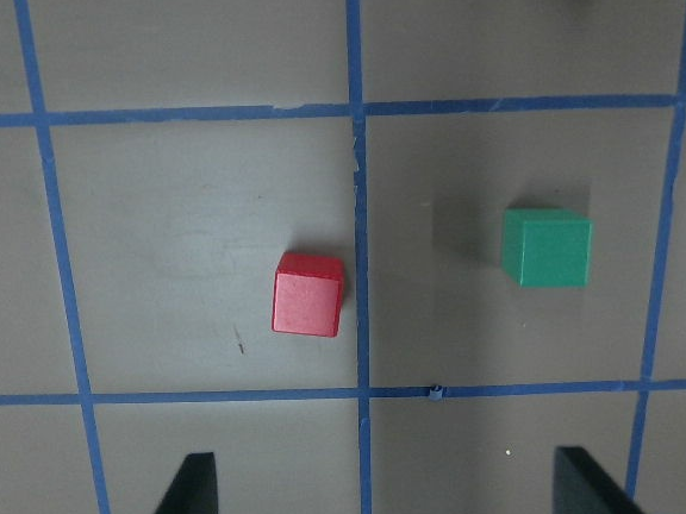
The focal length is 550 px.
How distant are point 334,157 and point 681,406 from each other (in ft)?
1.216

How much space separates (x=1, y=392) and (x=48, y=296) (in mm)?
103

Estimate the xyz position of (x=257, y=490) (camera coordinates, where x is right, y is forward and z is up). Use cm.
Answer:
(-7.8, 50.4, -21.5)

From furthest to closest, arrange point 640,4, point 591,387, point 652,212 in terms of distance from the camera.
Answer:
point 591,387
point 652,212
point 640,4

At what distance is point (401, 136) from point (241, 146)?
4.81 inches

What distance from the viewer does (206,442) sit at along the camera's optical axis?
1.606ft

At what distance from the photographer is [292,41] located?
0.401 metres

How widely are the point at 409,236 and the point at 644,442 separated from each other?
28.7cm

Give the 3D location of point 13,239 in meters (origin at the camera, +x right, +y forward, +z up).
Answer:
(-0.263, 0.439, 0.014)

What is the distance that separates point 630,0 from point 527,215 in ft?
0.552

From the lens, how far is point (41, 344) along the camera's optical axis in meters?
0.463

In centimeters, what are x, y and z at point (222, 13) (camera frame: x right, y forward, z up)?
(-8.6, 39.6, 17.4)

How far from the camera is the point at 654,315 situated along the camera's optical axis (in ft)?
1.504

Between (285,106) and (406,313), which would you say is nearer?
(285,106)

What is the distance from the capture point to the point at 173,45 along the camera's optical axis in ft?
1.317

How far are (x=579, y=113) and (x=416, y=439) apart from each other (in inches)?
11.85

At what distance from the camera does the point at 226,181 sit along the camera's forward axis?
42.8 centimetres

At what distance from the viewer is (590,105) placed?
41.4 cm

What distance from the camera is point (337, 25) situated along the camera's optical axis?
0.399m

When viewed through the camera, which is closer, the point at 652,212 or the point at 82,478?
the point at 652,212

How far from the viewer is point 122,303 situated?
0.454m

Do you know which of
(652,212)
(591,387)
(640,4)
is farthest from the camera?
(591,387)

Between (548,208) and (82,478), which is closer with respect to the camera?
(548,208)
